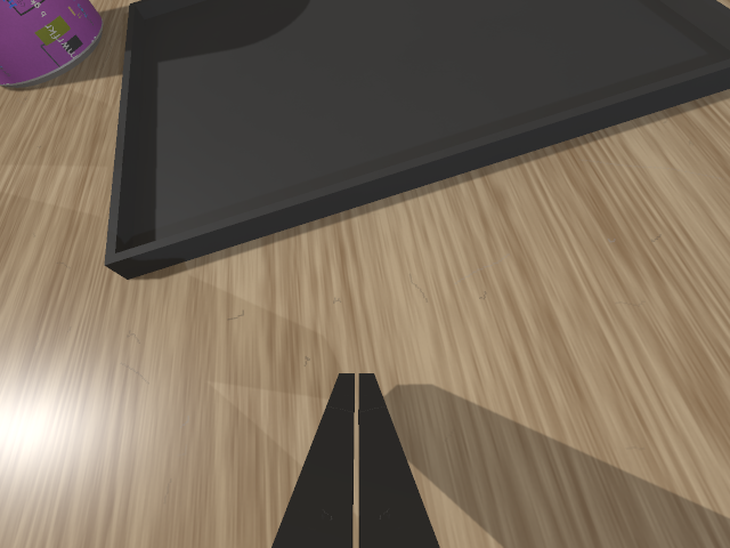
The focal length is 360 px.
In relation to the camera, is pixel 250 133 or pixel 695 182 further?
pixel 250 133

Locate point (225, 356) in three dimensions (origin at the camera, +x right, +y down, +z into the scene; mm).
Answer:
(-43, 25, 111)

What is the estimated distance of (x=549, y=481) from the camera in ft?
0.280

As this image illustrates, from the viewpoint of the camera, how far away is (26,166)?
0.170 metres

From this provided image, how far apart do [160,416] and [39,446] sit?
0.123 feet

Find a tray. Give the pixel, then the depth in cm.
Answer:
(370, 103), 15.1 cm

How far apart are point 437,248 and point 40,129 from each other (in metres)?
0.208

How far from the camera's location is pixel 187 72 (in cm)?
18.2

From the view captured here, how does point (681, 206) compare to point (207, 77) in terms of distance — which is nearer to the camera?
point (681, 206)

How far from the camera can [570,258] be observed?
11.0cm

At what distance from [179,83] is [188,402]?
155 millimetres

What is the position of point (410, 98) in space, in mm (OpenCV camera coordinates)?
(19, -72, 149)

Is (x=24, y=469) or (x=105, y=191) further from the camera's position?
(x=105, y=191)

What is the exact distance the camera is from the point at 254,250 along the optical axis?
12.9 centimetres

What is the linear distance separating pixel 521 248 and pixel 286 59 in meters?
0.142

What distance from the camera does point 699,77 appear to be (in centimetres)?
12.2

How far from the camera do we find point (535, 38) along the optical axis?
15.5 cm

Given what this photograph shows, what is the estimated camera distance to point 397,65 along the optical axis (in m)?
0.160
